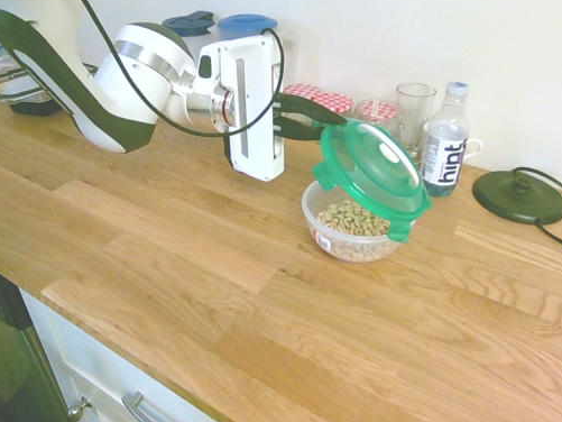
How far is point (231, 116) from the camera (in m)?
0.60
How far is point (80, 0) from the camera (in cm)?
40.9
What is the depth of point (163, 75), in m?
0.57
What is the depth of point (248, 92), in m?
0.57
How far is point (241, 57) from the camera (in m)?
0.56
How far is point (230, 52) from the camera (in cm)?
56.1
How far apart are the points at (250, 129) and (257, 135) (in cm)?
1.3
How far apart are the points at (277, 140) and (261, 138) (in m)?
0.03
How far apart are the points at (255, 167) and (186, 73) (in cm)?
16.5
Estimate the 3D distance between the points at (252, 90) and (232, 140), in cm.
9.0
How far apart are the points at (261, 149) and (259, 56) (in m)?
0.13
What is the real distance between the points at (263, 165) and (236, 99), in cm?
9.9
